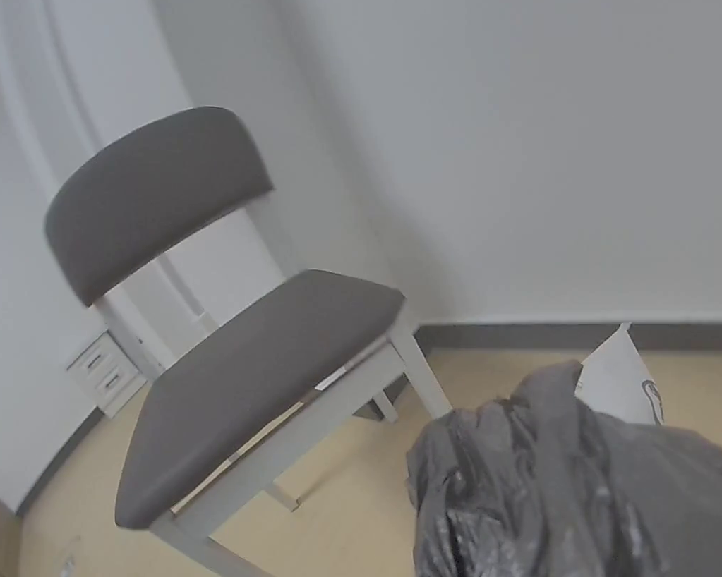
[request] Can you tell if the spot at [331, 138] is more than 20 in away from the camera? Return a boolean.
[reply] true
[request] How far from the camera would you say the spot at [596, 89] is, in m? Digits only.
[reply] 0.468
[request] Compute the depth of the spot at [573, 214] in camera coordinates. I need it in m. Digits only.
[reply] 0.599
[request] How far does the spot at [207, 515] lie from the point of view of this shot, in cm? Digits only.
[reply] 33.5
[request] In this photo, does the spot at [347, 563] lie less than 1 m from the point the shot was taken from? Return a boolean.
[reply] true
